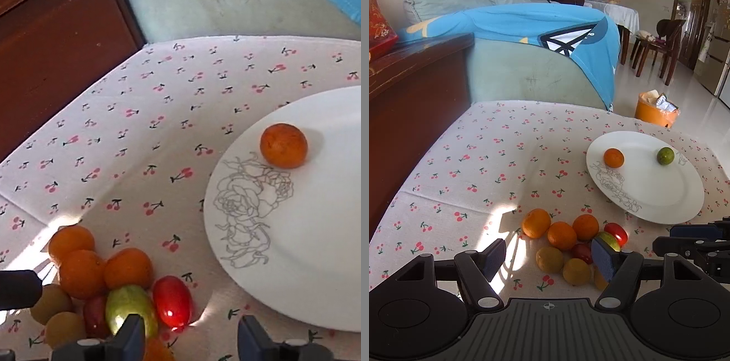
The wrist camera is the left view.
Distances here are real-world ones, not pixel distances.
line length the spot at <37, 330> to the spot at <247, 275>:
14.5 centimeters.
farther object (the spot at <289, 63> | the spot at <247, 275>):
The spot at <289, 63>.
farther one between the spot at <52, 226> and the spot at <37, 330>:
The spot at <52, 226>.
farthest of the spot at <108, 272> and the spot at <332, 318>:
The spot at <108, 272>.
lens-to-spot at <245, 96> distance:
36.6 centimeters.
